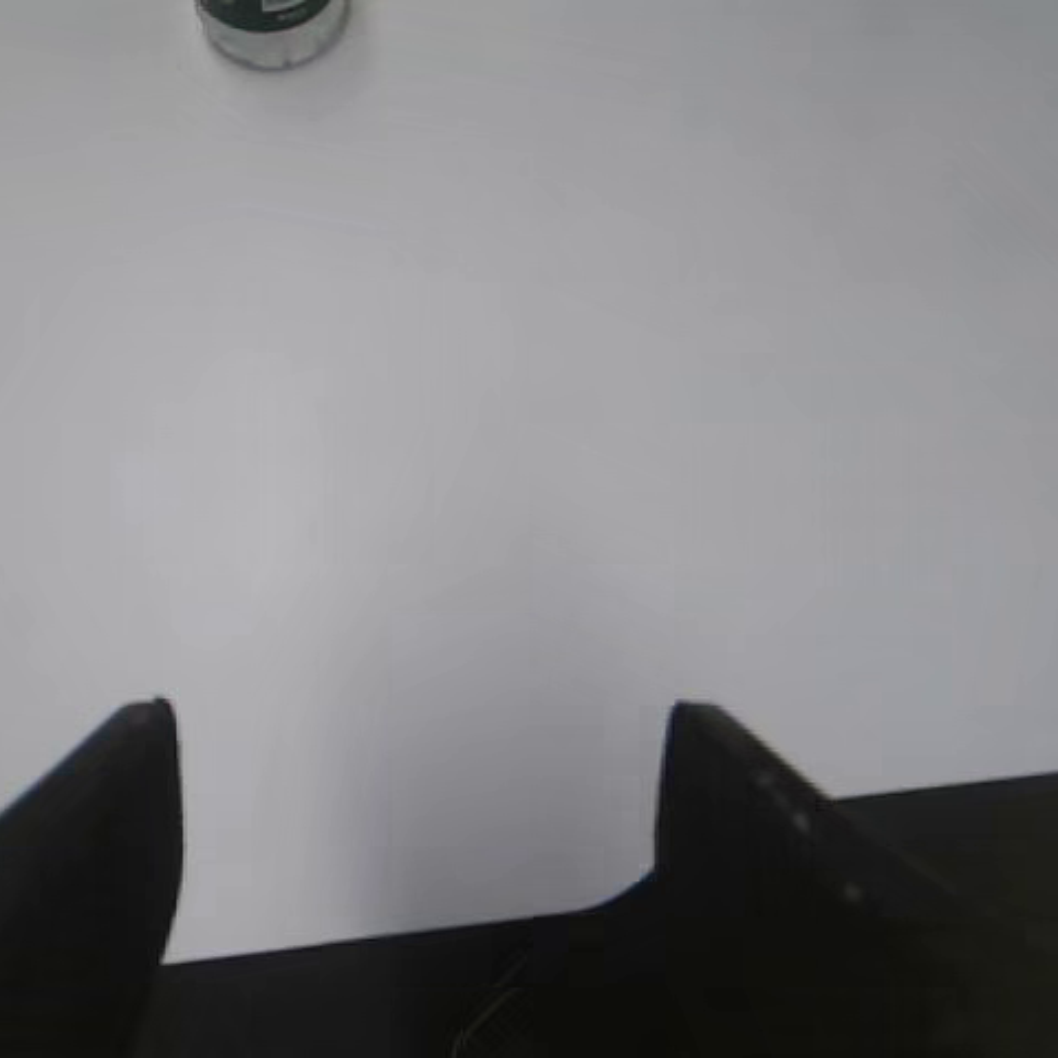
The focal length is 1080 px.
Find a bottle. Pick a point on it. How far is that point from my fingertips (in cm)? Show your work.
Where the fingertips would meet: pixel (414, 777), depth ≈ 12.0 cm
Bottle: pixel (267, 34), depth ≈ 40.8 cm
Forward = object depth - fingertip depth = 40.8 - 12.0 = 28.8 cm
Right of the fingertips ≈ -4.9 cm
Down from the fingertips ≈ -20.3 cm
Straight-line distance = √(forward² + right² + down²) = √(28.8² + (-4.9)² + (-20.3)²) = 35.6 cm
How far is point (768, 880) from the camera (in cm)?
8.9
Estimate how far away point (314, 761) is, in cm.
36.1
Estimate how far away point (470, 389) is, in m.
0.397
